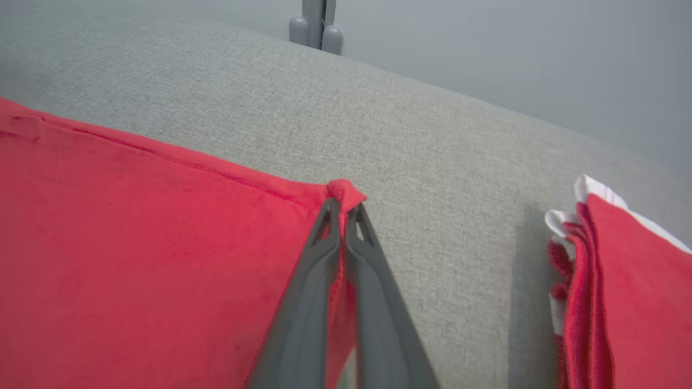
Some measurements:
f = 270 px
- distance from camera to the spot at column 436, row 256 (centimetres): 15.6
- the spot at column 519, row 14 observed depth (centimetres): 39.9
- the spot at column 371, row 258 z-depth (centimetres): 7.4
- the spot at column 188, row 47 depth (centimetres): 22.7
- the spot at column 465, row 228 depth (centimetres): 17.0
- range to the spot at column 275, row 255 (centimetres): 13.1
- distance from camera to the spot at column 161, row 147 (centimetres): 15.5
